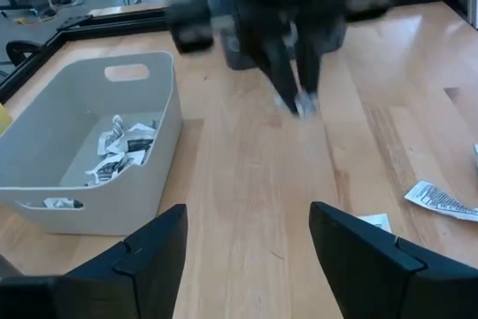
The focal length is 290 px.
**Question:** Pulling the pale grey bin at pixel column 35, row 163 to centre it in the picture: is the leading edge its left or right side?
A. left B. right
**Answer:** B. right

**Question:** Because of the pale grey bin at pixel column 35, row 163, which side of the frame is the safe lane, left or right?
A. right B. left
**Answer:** A. right

**Question:** If I poke the long white packet at pixel column 425, row 195 on its right side, will it slide toward the centre of the photo?
A. no B. yes
**Answer:** B. yes

